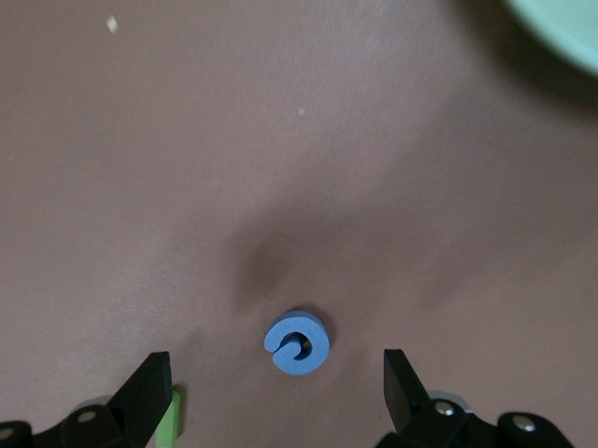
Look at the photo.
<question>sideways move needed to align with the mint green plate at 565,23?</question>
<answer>11.7 cm right</answer>
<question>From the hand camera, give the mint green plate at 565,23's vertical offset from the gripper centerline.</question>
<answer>14.2 cm up</answer>
